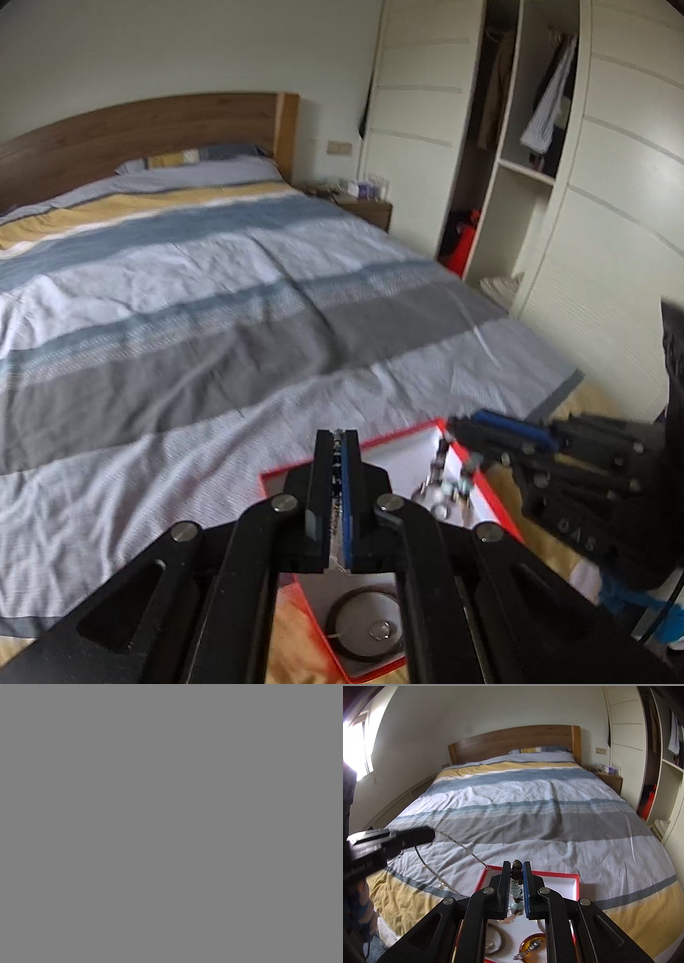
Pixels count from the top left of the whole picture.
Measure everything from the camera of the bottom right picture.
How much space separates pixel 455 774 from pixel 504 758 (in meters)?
0.58

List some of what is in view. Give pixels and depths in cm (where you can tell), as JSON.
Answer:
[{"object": "nightstand", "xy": [611, 779], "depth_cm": 117.6}, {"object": "dark bangle", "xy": [496, 940]}, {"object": "amber bangle", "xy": [533, 946]}, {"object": "chain", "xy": [477, 858]}]

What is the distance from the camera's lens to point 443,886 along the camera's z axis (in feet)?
0.95

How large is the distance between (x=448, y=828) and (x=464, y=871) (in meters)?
0.26

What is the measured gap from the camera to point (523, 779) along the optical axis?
2.821ft

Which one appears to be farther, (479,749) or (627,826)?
(479,749)

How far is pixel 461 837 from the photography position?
440 millimetres

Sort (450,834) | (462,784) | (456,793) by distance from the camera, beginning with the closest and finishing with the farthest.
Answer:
(450,834) → (456,793) → (462,784)

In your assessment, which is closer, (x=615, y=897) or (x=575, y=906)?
(x=575, y=906)

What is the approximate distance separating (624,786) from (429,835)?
1.81 m

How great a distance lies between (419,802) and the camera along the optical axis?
903 millimetres

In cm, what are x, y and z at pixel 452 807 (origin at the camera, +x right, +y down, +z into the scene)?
(-35.8, -13.0, 66.0)

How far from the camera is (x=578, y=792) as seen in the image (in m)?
0.60

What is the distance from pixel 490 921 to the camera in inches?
8.69

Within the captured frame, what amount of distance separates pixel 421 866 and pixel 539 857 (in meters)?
0.38

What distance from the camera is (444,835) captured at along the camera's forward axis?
462 mm

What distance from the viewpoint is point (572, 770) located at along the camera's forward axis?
0.94 metres

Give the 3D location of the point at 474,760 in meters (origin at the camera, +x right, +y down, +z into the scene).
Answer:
(-0.601, -1.004, 1.605)
